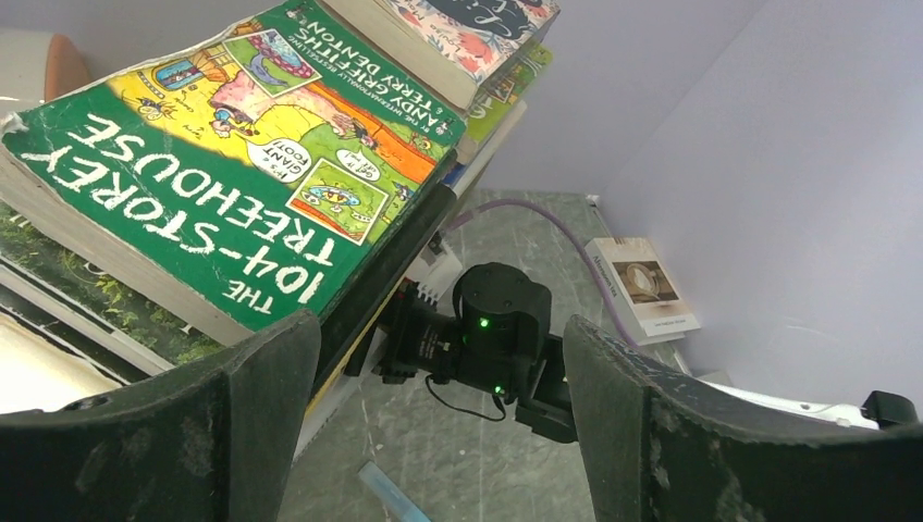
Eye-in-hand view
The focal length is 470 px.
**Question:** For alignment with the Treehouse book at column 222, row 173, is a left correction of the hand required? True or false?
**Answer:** true

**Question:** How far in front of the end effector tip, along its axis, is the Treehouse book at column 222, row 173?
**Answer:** 0.076 m

